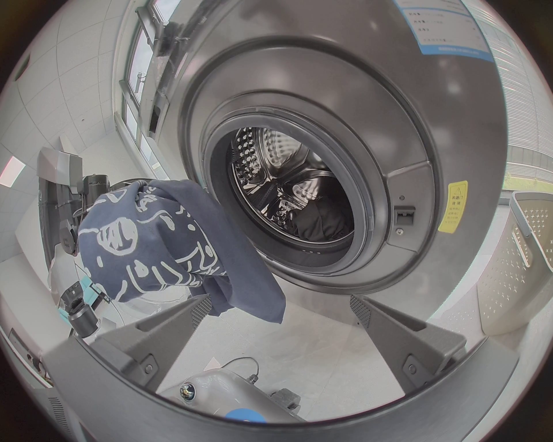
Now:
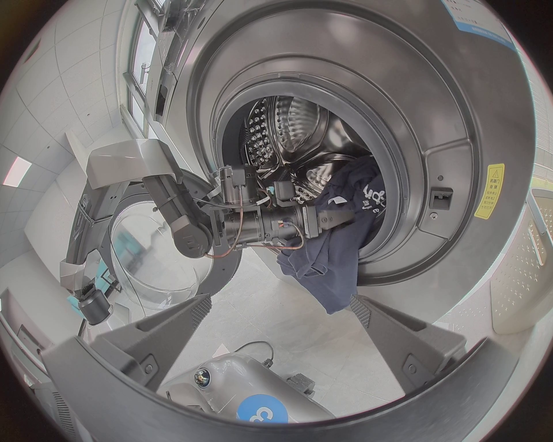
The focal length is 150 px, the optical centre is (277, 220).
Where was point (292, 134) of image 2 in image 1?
[279, 150]
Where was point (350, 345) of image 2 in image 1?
[338, 353]
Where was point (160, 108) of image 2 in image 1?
[153, 125]
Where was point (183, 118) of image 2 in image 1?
[175, 138]
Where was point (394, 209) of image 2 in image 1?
[362, 226]
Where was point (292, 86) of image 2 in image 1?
[268, 119]
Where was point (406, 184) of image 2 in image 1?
[370, 204]
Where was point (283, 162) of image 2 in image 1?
[271, 177]
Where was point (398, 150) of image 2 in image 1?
[360, 175]
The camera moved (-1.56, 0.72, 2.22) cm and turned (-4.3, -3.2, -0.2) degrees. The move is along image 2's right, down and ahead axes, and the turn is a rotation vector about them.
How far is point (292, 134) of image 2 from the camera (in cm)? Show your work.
Match in image 1: (279, 150)
Lens distortion: too large to triangulate
Depth by eye ≈ 45.0 cm
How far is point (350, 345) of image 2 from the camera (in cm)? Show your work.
Match in image 1: (338, 353)
Lens distortion: too large to triangulate
Depth by eye ≈ 34.7 cm
